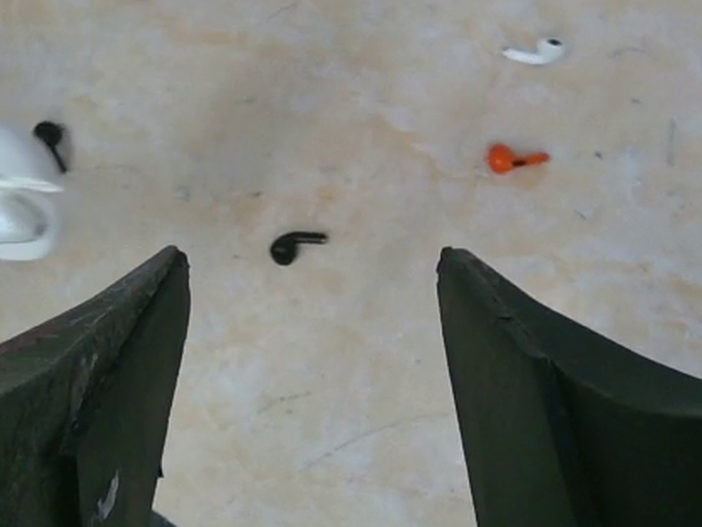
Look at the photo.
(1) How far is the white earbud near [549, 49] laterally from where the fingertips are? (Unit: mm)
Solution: Right: 122 millimeters.
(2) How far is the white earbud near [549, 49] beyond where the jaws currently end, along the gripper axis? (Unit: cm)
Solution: Around 20.0 centimeters.
